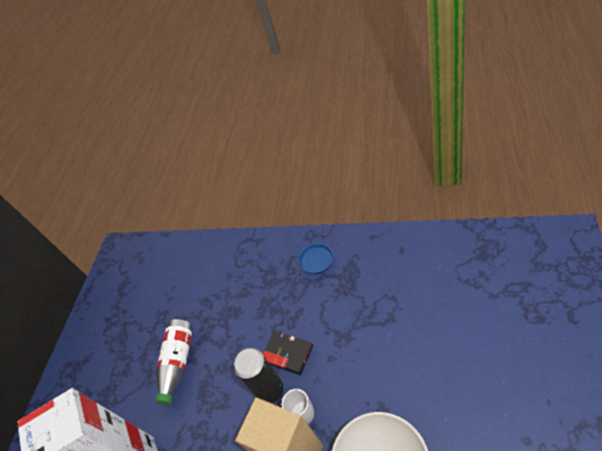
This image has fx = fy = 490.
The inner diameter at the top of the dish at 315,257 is 7 centimeters.
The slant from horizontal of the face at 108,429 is 90 deg.
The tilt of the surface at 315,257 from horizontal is 0 deg.
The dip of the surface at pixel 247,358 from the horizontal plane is 0 deg.
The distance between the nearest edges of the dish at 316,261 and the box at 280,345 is 15 centimeters.
